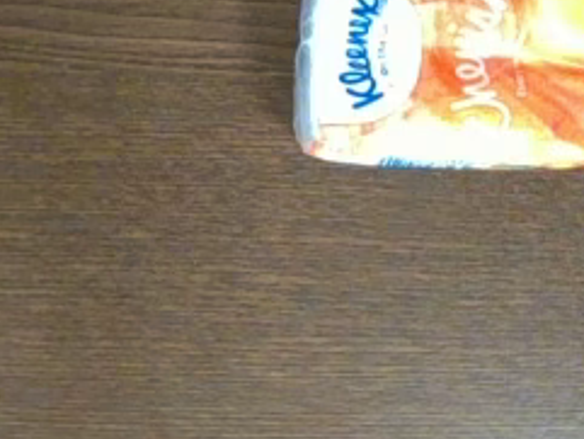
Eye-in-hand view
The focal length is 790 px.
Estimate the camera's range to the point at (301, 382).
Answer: around 22.0 cm
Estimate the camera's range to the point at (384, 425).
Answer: around 22.4 cm
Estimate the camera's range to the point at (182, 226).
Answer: around 21.3 cm
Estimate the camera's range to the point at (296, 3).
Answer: around 20.9 cm
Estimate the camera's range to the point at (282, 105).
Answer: around 21.2 cm
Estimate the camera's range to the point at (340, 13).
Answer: around 18.6 cm
